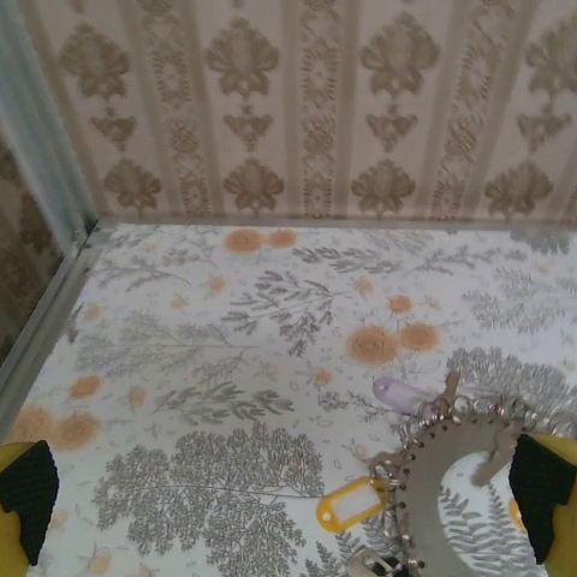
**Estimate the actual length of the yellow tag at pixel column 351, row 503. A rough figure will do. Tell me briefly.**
Around 49 millimetres long.

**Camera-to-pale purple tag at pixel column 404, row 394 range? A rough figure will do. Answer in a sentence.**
It's about 353 millimetres away.

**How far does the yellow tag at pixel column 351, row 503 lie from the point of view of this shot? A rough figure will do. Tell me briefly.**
Roughly 304 millimetres from the viewpoint.

